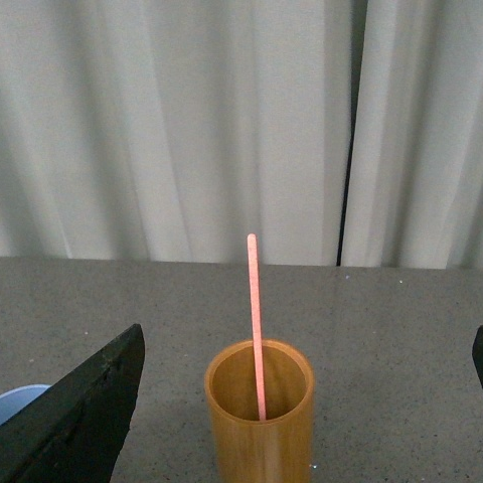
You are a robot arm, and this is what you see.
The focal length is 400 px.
What is the blue cup's position relative to the fingertips, in the tool frame?
201mm left, then 178mm down, then 118mm forward.
